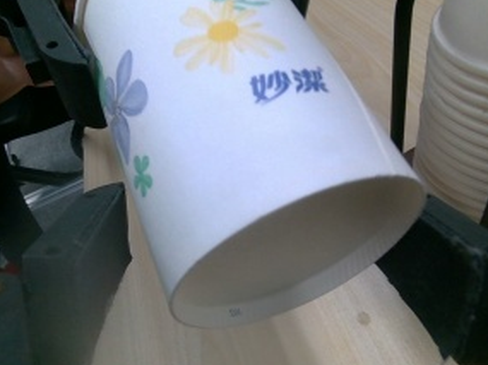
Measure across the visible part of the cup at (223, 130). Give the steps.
Physical size ~ 3.8 cm
Edge pixels: (124, 165), (352, 86)
Size in the image = sqrt((352 - 124)**2 + (165 - 86)**2) = 241 px
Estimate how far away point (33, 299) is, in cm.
7.7
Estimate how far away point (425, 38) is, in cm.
30.7
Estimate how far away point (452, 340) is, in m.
0.084
